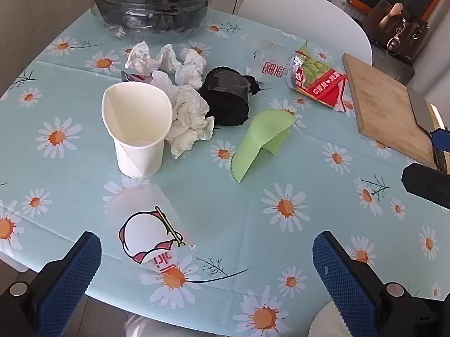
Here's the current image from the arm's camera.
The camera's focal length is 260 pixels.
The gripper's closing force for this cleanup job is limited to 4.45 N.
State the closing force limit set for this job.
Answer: 4.45 N
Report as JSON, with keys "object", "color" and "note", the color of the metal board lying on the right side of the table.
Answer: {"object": "board", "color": "light brown", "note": "The board looks wooden, not metal."}
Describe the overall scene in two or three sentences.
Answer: A table covered with a light blue floral cloth holds a scatter of litter, including cups, crumpled white tissues, a black crumpled item, a green piece and a colorful wrapper. A wooden board lies at the right side of the table, and a dark see-through bowl sits at the far edge. Dark gripper fingers with blue pads reach in from the bottom of the view.
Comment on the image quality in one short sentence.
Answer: The scene is evenly lit and clear enough to make out the objects, though fine detail is a little soft.
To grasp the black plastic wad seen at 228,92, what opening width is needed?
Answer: Around 2.6 inches across.
